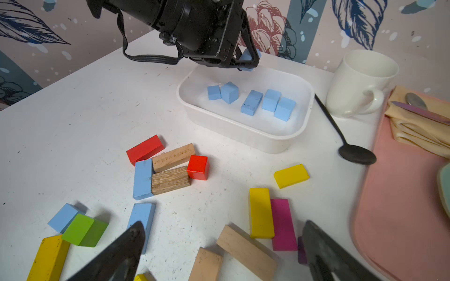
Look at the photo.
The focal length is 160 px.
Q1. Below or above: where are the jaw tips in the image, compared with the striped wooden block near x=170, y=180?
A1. below

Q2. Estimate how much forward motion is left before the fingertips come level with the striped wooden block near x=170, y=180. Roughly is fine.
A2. 14 centimetres

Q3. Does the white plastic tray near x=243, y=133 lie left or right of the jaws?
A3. right

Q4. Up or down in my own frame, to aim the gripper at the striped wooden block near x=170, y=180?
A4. down

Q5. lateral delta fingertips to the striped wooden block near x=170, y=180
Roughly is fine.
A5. 9 centimetres to the left

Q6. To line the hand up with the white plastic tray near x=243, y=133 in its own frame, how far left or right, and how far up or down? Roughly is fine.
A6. 3 centimetres to the right, 2 centimetres down

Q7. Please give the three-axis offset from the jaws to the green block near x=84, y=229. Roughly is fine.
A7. 18 centimetres to the left, 10 centimetres down, 7 centimetres forward

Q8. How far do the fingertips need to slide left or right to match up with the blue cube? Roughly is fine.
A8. 23 centimetres to the left

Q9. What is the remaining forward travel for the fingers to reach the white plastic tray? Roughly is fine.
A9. 18 centimetres

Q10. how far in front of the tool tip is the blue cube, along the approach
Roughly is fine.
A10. 9 centimetres

